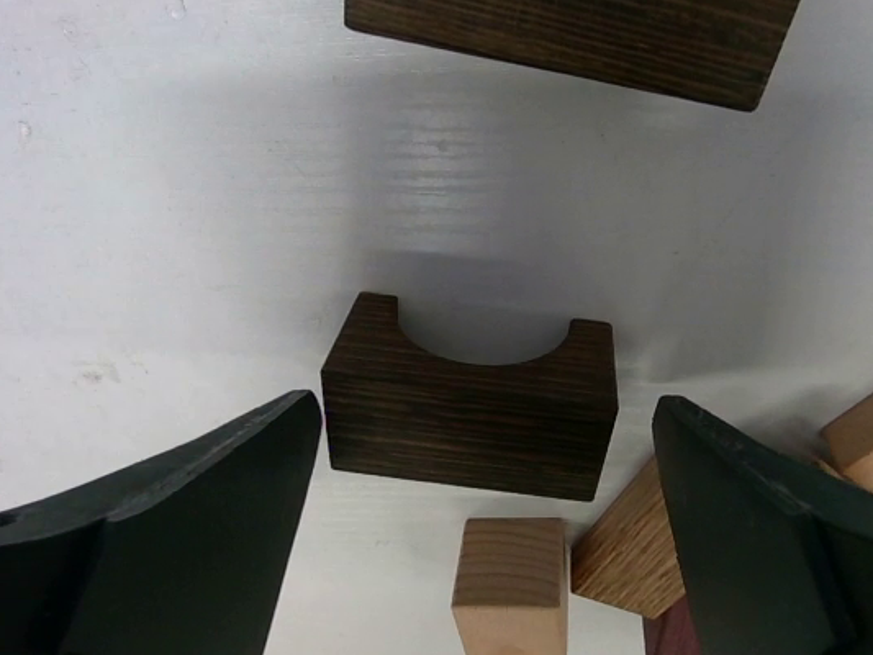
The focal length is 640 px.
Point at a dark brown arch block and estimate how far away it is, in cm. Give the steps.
Location: (411, 415)
Edge pixels: (322, 378), (615, 414)
Size in the image = √((615 − 322)² + (414 − 378)²) = 295 px
Physical size ≈ 5.9 cm
Distance = focal length × physical size / size in the image = 640 × 5.9 / 295 = 12.8 cm
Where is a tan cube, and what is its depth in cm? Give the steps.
Location: (510, 585)
Edge pixels: (454, 591), (567, 591)
Size in the image = 567 − 454 = 113 px
Physical size ≈ 3.1 cm
Distance = focal length × physical size / size in the image = 640 × 3.1 / 113 = 17.6 cm
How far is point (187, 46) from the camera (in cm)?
12.0
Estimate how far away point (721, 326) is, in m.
0.15
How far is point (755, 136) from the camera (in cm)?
12.2
